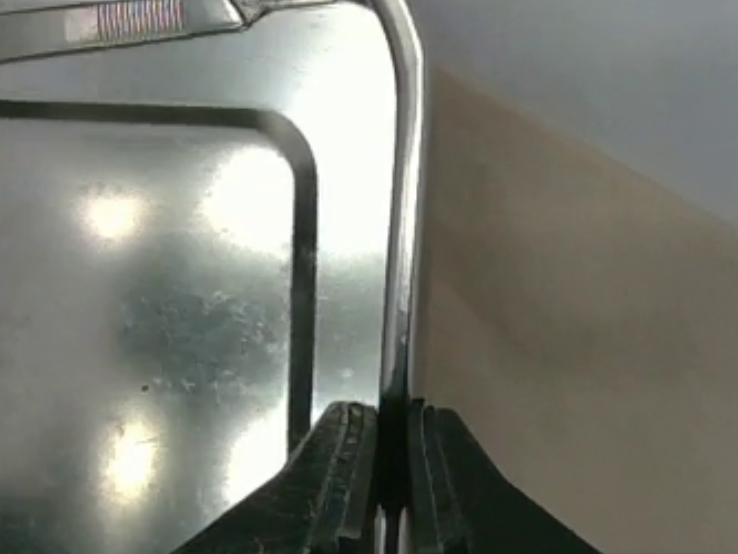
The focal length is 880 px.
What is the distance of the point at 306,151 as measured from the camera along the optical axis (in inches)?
7.64

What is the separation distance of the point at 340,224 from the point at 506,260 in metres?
0.041

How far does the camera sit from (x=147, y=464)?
20.6 cm

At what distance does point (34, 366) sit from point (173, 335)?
3.5 centimetres

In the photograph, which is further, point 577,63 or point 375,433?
point 577,63

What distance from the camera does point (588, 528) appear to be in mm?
212

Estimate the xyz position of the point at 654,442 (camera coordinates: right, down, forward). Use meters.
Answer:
(0.069, 0.040, 0.208)

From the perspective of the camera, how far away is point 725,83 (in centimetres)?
19.7

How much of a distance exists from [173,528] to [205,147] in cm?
9.0

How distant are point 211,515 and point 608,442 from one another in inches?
3.80

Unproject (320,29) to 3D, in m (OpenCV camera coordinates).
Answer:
(-0.010, -0.053, 0.189)

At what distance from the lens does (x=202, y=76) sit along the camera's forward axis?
195mm

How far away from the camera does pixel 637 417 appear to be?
208 millimetres

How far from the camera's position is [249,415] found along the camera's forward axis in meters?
0.202

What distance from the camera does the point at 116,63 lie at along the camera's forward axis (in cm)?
19.7

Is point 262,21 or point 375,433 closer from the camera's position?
point 375,433

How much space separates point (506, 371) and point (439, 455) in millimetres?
100

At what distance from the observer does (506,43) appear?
0.200 metres

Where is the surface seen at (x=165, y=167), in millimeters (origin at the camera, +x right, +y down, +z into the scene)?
(-46, -25, 199)

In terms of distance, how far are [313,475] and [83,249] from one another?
12.0 cm

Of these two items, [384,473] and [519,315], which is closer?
[384,473]
